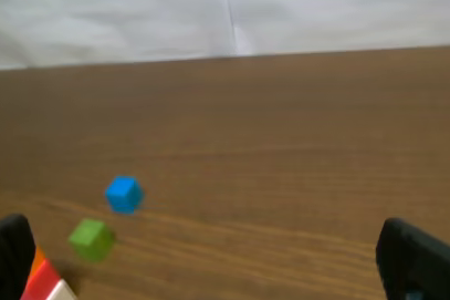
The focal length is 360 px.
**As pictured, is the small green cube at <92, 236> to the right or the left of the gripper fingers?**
left

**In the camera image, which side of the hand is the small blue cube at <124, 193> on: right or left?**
left

